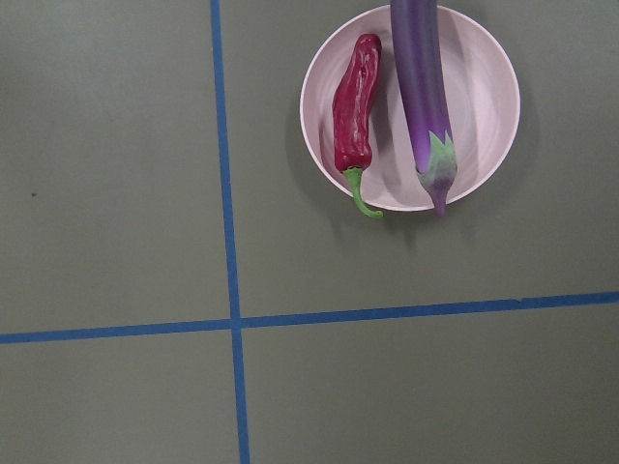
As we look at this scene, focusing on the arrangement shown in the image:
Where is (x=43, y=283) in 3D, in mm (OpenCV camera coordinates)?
(-285, 53, 480)

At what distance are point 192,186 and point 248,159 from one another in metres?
0.064

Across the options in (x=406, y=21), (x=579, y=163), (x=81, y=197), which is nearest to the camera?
(x=406, y=21)

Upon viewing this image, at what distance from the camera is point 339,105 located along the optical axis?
0.413 m

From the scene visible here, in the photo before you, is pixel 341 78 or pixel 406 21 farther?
pixel 341 78

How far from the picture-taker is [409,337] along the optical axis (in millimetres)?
423

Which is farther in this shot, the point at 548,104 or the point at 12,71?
the point at 12,71

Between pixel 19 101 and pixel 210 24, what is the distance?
23.5cm

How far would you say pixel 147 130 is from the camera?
481 mm

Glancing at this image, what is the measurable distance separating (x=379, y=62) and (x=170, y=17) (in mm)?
239

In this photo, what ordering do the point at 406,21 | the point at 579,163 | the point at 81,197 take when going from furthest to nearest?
the point at 81,197, the point at 579,163, the point at 406,21

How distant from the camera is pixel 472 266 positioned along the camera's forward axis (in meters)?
0.421

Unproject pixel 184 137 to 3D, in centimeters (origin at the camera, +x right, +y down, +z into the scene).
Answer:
(-13.2, -10.2, 47.4)

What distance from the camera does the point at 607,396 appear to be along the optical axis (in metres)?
0.395

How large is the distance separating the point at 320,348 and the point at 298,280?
6.9 cm

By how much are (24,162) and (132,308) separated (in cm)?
20.8

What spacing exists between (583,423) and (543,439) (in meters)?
0.038

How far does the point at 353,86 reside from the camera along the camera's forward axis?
41.7 cm

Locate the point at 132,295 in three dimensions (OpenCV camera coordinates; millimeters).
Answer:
(-183, 64, 465)

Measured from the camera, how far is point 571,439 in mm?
396

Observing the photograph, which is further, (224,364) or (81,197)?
(81,197)

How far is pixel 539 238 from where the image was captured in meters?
0.415

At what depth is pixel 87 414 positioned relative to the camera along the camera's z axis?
460 millimetres
